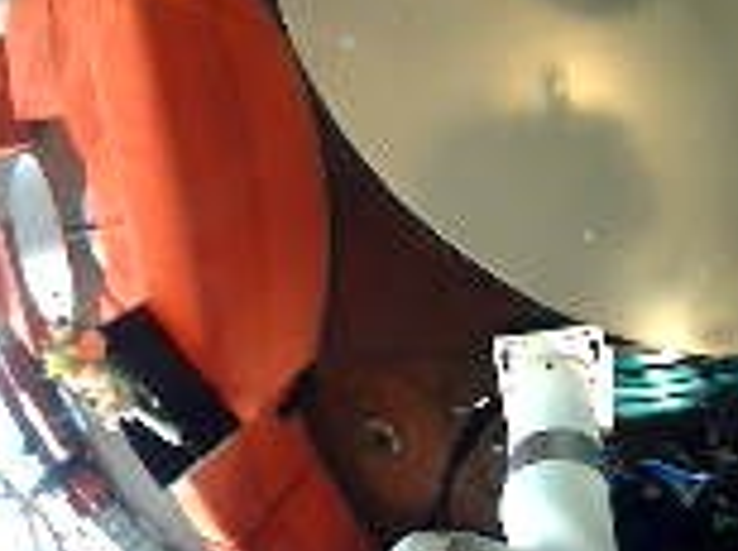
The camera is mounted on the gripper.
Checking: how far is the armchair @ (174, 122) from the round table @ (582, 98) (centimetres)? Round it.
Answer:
69 cm
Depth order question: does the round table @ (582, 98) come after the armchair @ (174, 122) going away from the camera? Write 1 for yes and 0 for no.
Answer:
0
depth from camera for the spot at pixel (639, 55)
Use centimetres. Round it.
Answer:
21 cm
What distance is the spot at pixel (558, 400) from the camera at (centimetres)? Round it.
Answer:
31 cm
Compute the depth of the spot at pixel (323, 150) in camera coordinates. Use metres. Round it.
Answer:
1.07 m
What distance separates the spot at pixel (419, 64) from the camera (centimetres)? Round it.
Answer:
29 cm
